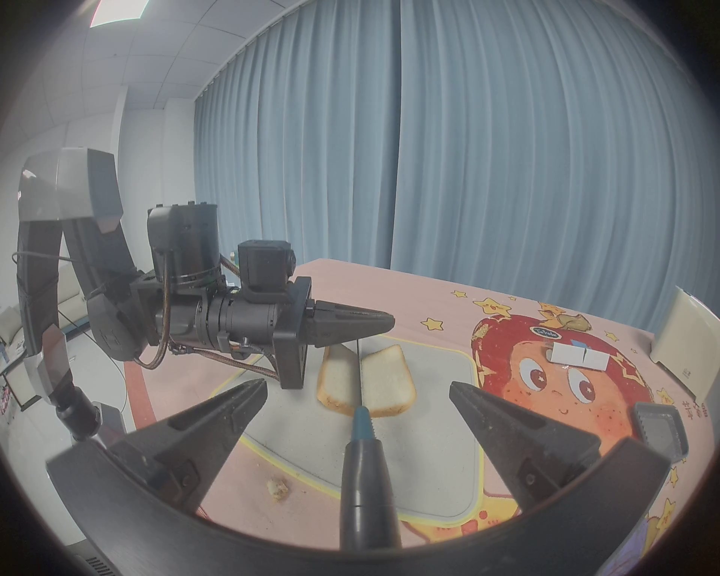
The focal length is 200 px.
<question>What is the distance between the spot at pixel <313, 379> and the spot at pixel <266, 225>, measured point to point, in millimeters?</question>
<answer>I get 1617 mm.</answer>
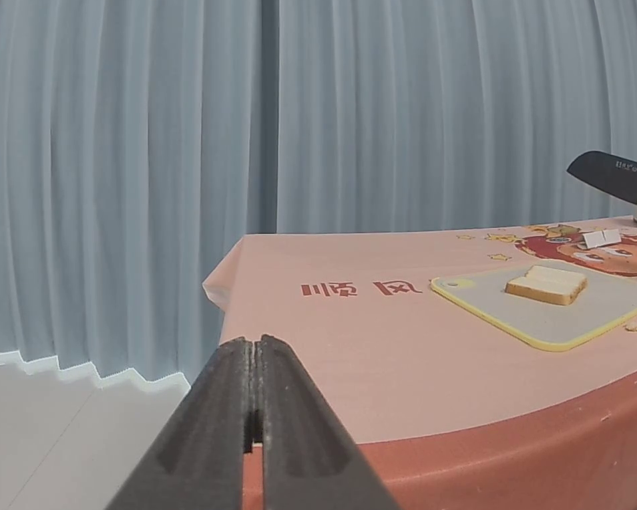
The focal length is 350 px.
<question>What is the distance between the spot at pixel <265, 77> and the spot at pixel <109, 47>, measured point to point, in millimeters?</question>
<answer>I get 589 mm.</answer>
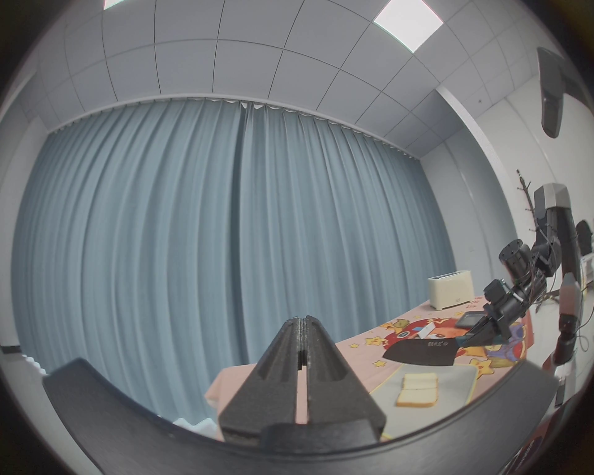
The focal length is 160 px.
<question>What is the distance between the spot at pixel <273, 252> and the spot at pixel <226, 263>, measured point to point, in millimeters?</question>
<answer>I get 304 mm.</answer>
